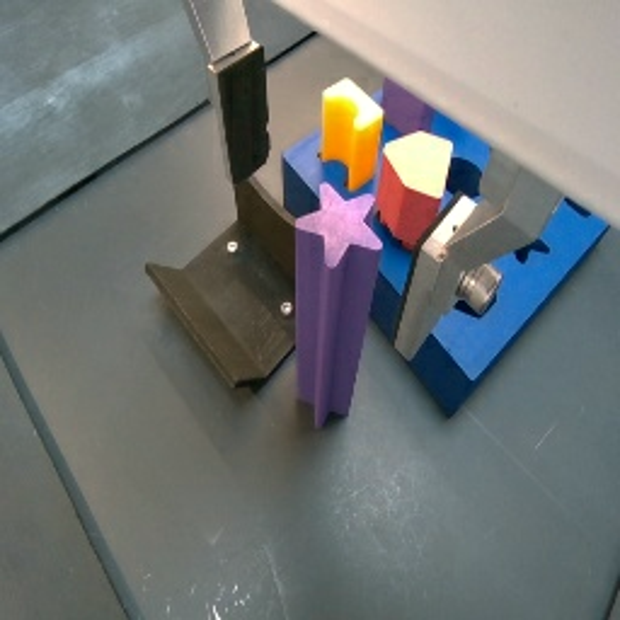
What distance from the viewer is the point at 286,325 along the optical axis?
1.077 feet

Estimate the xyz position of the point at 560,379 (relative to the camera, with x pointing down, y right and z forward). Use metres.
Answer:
(0.044, 0.216, 0.314)

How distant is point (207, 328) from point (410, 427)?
17.1 centimetres

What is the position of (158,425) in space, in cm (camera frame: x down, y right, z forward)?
(6.8, -11.3, 29.6)

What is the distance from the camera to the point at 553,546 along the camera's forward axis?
0.260 meters

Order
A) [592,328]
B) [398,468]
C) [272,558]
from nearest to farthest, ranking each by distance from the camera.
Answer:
[272,558] < [398,468] < [592,328]

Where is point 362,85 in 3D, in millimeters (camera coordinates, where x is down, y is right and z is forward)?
(-220, 77, 494)

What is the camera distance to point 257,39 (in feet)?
1.656

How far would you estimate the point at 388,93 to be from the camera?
365mm

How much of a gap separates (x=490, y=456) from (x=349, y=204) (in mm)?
197

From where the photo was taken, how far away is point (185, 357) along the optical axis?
32.2cm

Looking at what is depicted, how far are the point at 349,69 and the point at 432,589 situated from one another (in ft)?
1.526

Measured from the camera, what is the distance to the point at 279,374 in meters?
0.316

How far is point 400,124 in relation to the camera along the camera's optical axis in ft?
1.203

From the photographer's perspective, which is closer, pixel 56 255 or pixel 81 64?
pixel 56 255

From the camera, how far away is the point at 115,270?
36.1 cm

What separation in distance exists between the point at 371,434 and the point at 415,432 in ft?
0.113

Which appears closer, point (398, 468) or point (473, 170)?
point (398, 468)

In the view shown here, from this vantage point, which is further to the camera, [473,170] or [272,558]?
[473,170]

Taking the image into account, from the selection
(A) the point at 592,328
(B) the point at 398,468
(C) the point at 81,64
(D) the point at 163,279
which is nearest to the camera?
(B) the point at 398,468

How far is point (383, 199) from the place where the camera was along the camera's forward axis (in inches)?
11.84

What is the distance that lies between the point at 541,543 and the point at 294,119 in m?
0.399

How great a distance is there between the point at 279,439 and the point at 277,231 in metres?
0.133
